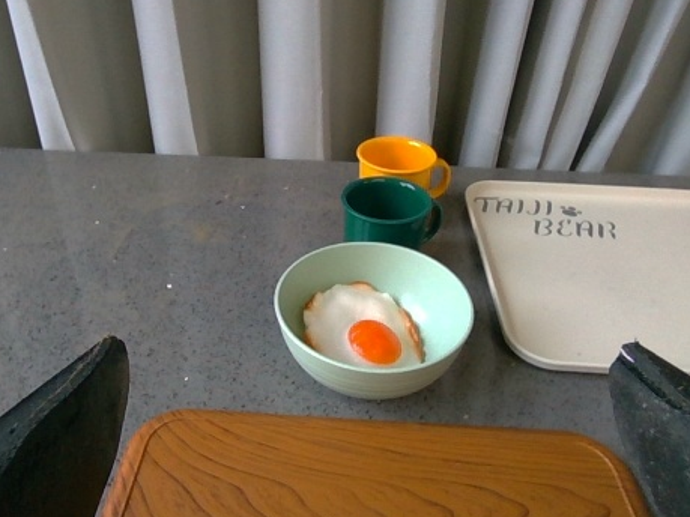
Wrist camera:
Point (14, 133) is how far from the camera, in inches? 27.8
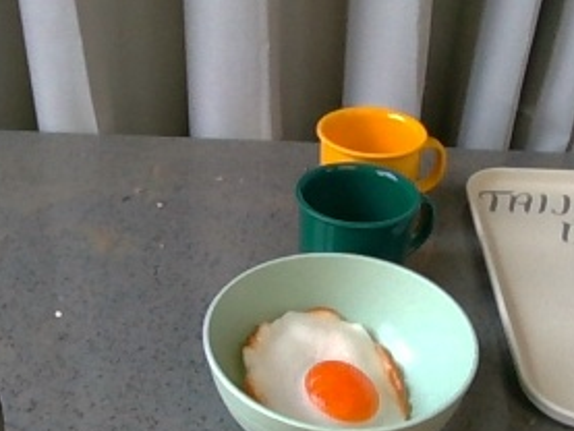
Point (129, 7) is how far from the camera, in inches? 26.4
